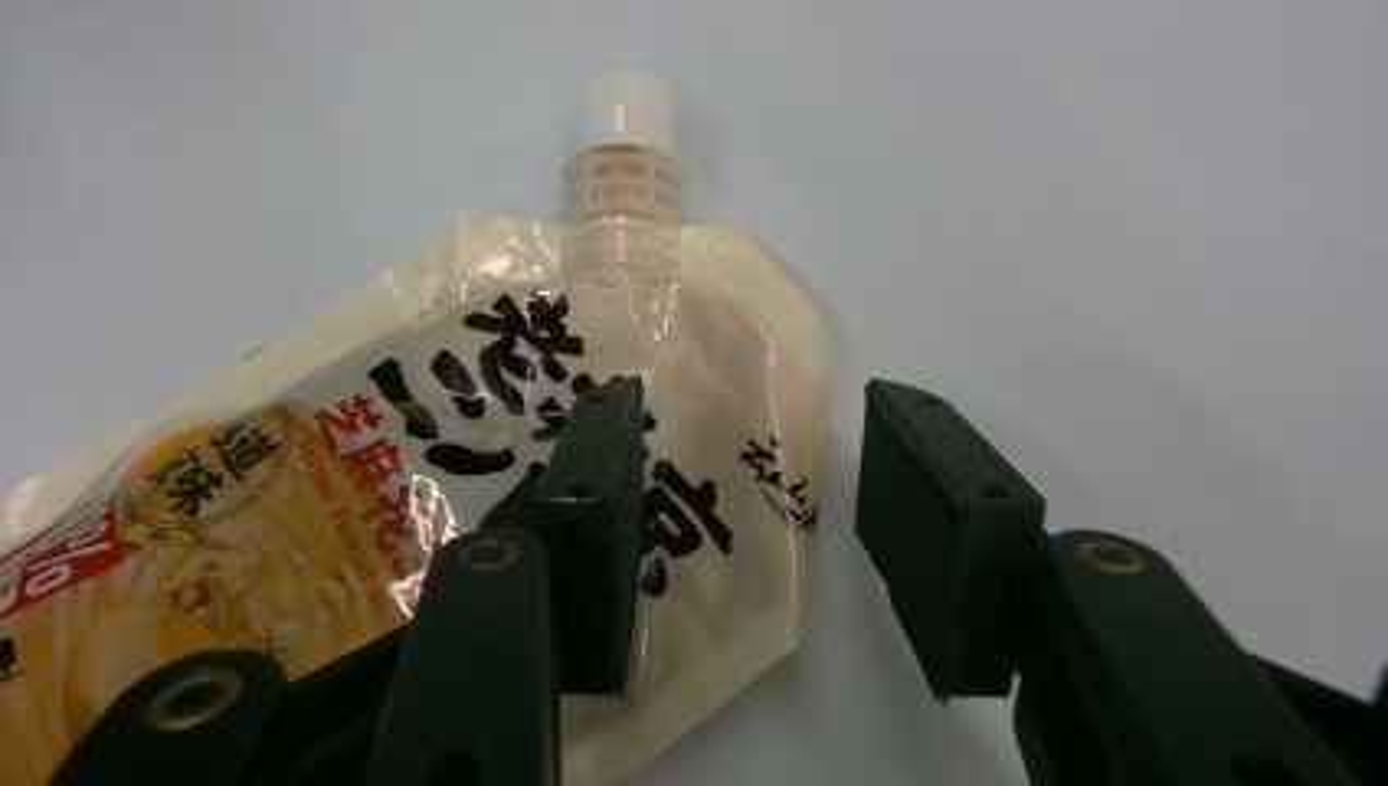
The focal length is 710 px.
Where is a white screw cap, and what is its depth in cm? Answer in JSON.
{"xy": [630, 106], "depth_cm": 12.6}
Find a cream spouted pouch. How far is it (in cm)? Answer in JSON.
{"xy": [243, 528], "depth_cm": 10.0}
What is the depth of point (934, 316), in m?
0.13
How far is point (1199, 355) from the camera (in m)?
0.13
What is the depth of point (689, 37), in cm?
15.3
